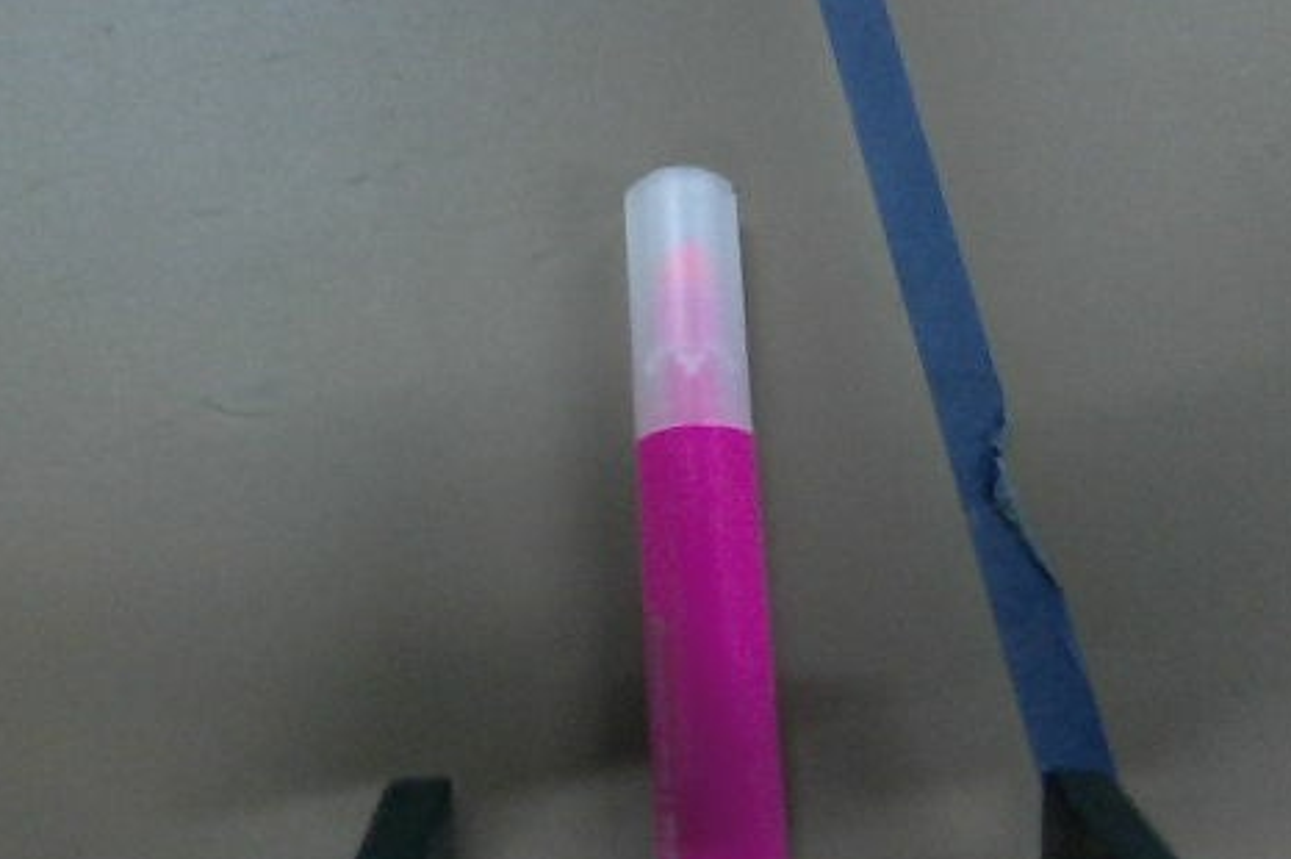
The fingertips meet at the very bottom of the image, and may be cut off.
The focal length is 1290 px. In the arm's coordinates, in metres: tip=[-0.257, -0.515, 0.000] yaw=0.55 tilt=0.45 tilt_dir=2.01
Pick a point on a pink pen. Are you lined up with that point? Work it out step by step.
Pink pen: at (716, 644)
Going straight down, the gripper lands at: (743, 832)
Error right in the picture ≈ -0.003 m
Error up in the picture ≈ 0.022 m
Picture right, in the arm's axes = (cos(yaw), sin(yaw)) = (cos(0.55), sin(0.55)) = (0.853, 0.523)
Picture up, in the arm's axes = (-sin(yaw), cos(yaw)) = (-0.523, 0.853)
Move = error right × picture right + error up × picture up = -0.003 × (0.853, 0.523) + 0.022 × (-0.523, 0.853) = (-0.014, 0.017) m
New position = tip + move = (-0.257, -0.515) + (-0.014, 0.017) = (-0.271, -0.498) m
Distance to move = √((-0.014)² + 0.017²) = 0.022 m
Lined up (within 0.02 m)? 0.022 ≥ 0.02, so no
